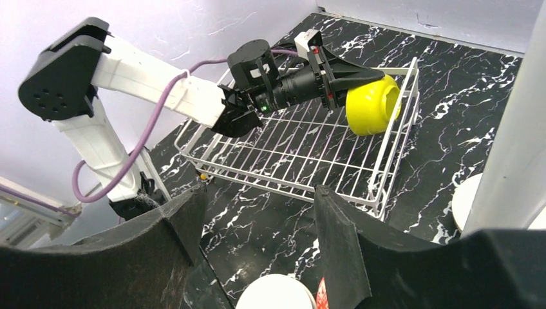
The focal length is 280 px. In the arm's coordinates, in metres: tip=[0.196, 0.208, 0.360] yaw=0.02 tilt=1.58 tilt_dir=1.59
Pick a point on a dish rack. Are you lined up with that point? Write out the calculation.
Dish rack: pixel (317, 154)
Spot straight below the gripper: below the picture
Gap right in the picture ~ -0.024 m
Gap up in the picture ~ 0.300 m
Picture right, in the arm's axes = (cos(yaw), sin(yaw)) = (cos(0.02), sin(0.02)) = (1.000, 0.020)
Picture up, in the arm's axes = (-sin(yaw), cos(yaw)) = (-0.020, 1.000)
Move = gap right * picture right + gap up * picture up = -0.024 * (1.000, 0.020) + 0.300 * (-0.020, 1.000) = (-0.030, 0.300) m
Goal = tip + move = (0.196, 0.208) + (-0.030, 0.300) = (0.166, 0.508) m
Distance to move = sqrt((-0.030)**2 + 0.300**2) = 0.301 m
Lined up (within 0.02 m)? 0.301 >= 0.02, so no
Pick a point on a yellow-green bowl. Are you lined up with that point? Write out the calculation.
Yellow-green bowl: pixel (370, 102)
Spot straight below the gripper: below the picture
Gap right in the picture ~ 0.092 m
Gap up in the picture ~ 0.254 m
Picture right, in the arm's axes = (cos(yaw), sin(yaw)) = (cos(0.02), sin(0.02)) = (1.000, 0.020)
Picture up, in the arm's axes = (-sin(yaw), cos(yaw)) = (-0.020, 1.000)
Move = gap right * picture right + gap up * picture up = 0.092 * (1.000, 0.020) + 0.254 * (-0.020, 1.000) = (0.087, 0.256) m
Goal = tip + move = (0.196, 0.208) + (0.087, 0.256) = (0.283, 0.464) m
Distance to move = sqrt(0.087**2 + 0.256**2) = 0.270 m
Lined up (within 0.02 m)? 0.270 >= 0.02, so no
